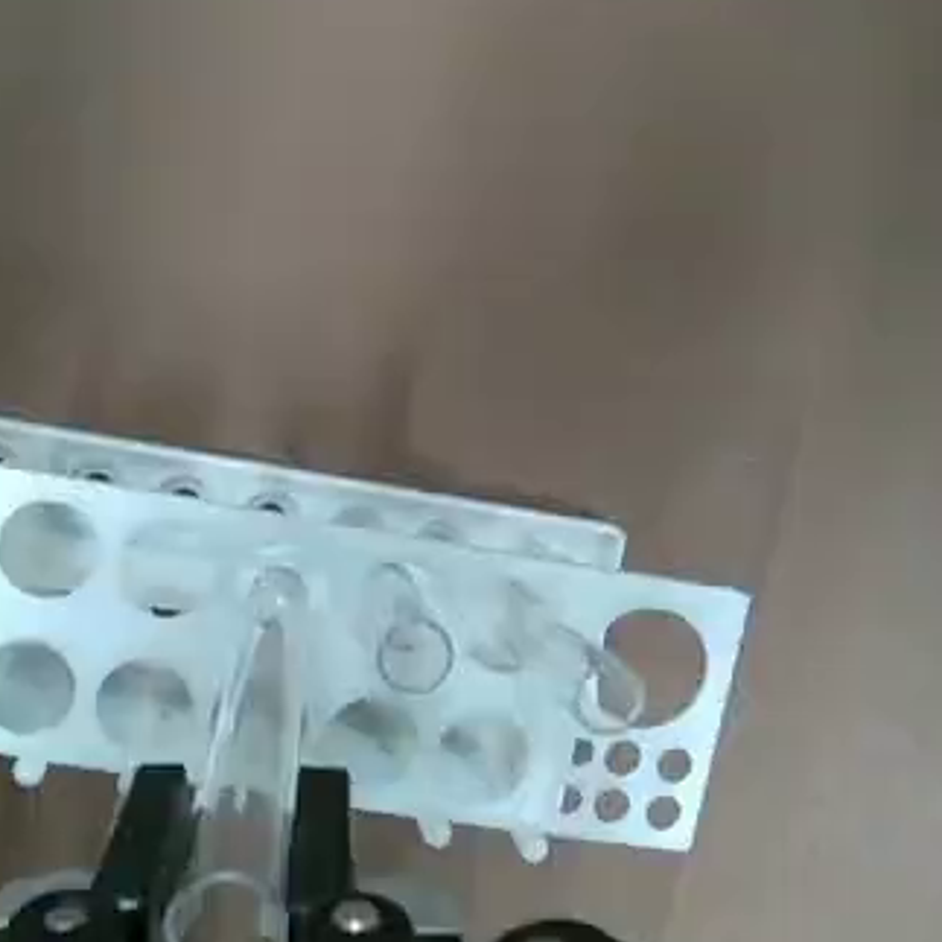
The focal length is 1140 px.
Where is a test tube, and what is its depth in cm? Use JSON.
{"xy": [226, 920], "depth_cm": 12.7}
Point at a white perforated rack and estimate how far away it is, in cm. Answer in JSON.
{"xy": [71, 608], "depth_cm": 26.4}
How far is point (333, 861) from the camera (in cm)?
12.3
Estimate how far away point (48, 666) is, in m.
0.275
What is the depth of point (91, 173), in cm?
34.7
